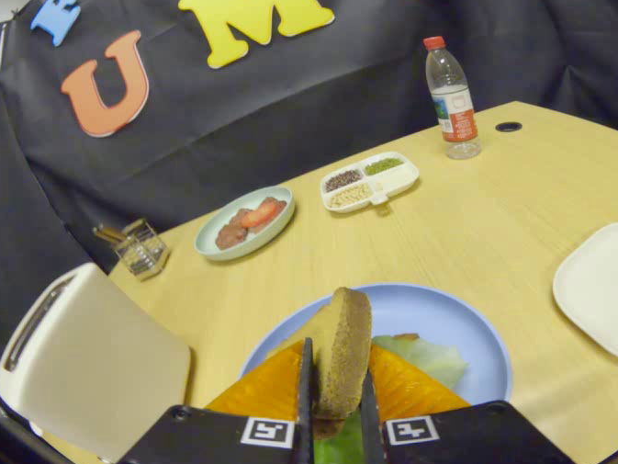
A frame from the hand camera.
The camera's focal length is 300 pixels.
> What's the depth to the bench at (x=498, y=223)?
Its depth is about 27.9 cm.
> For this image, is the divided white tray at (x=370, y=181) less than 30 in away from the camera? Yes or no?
Yes
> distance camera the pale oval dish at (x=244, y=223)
The depth is 52.4 cm.
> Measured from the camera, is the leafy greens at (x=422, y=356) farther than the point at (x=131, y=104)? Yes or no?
No
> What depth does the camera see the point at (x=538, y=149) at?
Close to 35.3 cm.
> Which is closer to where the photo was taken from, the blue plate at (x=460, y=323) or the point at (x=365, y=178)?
Going with the blue plate at (x=460, y=323).
